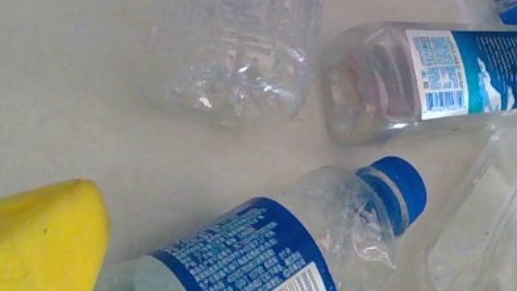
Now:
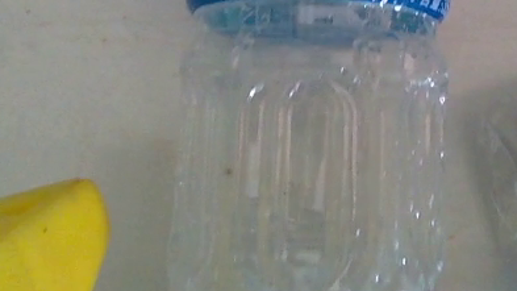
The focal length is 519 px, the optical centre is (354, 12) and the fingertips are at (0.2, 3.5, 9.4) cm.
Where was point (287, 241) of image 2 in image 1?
[240, 21]
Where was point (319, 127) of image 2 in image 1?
out of view
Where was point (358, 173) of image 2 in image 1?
[285, 0]
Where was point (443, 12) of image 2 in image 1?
out of view
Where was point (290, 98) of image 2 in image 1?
out of view
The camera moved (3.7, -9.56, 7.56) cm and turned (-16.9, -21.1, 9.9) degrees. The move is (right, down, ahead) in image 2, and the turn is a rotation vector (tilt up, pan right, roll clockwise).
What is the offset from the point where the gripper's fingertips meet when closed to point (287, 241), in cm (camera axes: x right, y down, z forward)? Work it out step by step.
Same point in image 1: (240, 21)
Lens distortion: small
Without the rotation = (240, 21) rotated by (16.9, 21.1, -9.9) degrees = (423, -133)
Parallax in y = -133 - 241 = -374 px
Pixels from centre = -133 - 12 = -145 px
Depth = (focal length * move down - pixels from centre * move ahead) / parallax = (519 * (-9.56) - (-145) * 7.56) / (-374) = (-4961.64 - (-1096.2)) / (-374) = -3865.44 / (-374) = 10.3 cm
Right of the camera = (x - centre x) * depth / focal length = (287 - 354) * 10.3 / 519 = -1.3 cm
Down from the camera = (y - centre y) * depth / focal length = (241 - 12) * 10.3 / 519 = 4.5 cm
Offset = (right, down, depth) - fingertips = (-1.3, 4.5, 10.3) - (0.2, 3.5, 9.4) = (-1.5, 1.0, 0.9) cm
Would the fingertips close on that exact spot? maybe
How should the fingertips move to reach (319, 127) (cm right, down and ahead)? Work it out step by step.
Same point in image 1: out of view, so can't triangulate
Depth ~ 10.3 cm
Right of the camera = (x - centre x) * depth / focal length = (319 - 354) * 10.3 / 519 = -0.7 cm
Down from the camera = (y - centre y) * depth / focal length = (127 - 12) * 10.3 / 519 = 2.3 cm
Offset = (right, down, depth) - fingertips = (-0.7, 2.3, 10.3) - (0.2, 3.5, 9.4) = (-0.9, -1.2, 0.9) cm
Would the fingertips close on that exact spot? maybe
